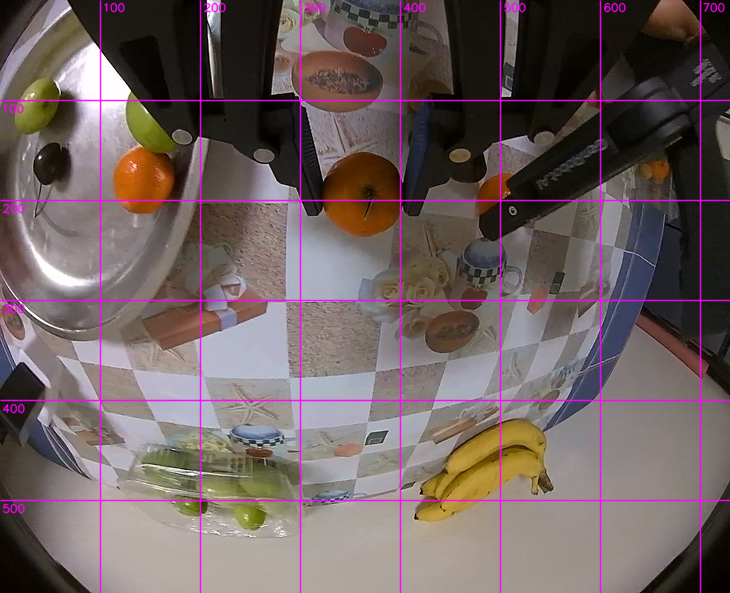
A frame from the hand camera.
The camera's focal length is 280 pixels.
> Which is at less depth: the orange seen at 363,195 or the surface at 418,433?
orange seen at 363,195
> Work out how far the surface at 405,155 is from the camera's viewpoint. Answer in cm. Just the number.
16.0
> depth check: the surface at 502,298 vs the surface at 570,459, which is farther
surface at 570,459
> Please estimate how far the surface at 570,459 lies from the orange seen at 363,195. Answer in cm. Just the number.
60.5
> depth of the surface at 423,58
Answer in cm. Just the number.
13.5
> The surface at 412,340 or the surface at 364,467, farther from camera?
surface at 364,467
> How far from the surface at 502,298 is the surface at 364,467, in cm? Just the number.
23.8
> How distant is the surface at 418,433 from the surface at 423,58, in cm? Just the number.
33.5
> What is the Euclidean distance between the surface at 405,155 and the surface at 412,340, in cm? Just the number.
13.6
